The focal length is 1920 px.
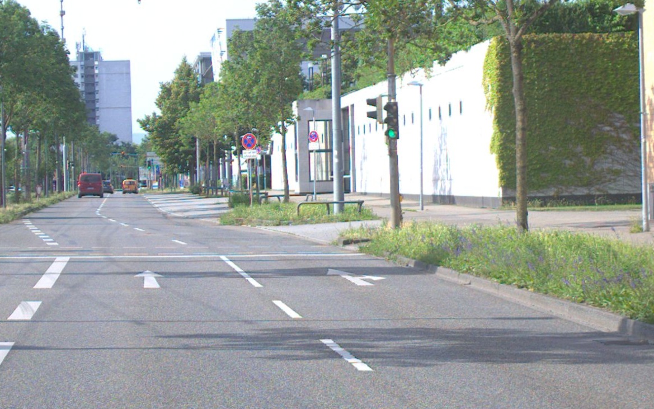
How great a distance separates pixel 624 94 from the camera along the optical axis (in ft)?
214

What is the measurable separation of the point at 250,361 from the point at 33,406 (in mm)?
3302

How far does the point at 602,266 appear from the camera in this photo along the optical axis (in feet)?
78.0

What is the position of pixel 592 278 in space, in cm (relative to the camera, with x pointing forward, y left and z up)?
(2199, -303, -84)

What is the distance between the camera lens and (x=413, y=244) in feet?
116

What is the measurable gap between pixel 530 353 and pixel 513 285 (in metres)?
9.41

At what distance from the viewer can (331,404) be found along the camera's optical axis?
40.8 ft

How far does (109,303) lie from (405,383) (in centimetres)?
883

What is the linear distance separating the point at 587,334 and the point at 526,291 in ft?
19.7

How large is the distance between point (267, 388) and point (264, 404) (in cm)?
98

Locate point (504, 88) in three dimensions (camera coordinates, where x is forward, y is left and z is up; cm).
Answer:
(6690, -617, 399)

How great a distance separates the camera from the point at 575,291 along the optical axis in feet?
72.8

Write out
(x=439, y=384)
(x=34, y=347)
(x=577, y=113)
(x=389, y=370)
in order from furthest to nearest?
1. (x=577, y=113)
2. (x=34, y=347)
3. (x=389, y=370)
4. (x=439, y=384)

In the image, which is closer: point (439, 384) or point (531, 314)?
point (439, 384)

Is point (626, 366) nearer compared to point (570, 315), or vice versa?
point (626, 366)

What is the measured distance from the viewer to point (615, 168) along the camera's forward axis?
65.3 metres

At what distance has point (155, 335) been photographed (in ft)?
58.1

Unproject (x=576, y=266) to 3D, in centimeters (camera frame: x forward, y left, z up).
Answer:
(2377, -308, -76)

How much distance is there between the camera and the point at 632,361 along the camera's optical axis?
599 inches

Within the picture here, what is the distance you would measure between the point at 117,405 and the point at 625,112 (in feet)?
178

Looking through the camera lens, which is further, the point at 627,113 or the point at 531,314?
the point at 627,113

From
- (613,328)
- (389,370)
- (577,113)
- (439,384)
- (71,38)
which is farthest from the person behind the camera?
(71,38)

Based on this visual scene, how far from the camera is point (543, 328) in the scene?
1877 centimetres
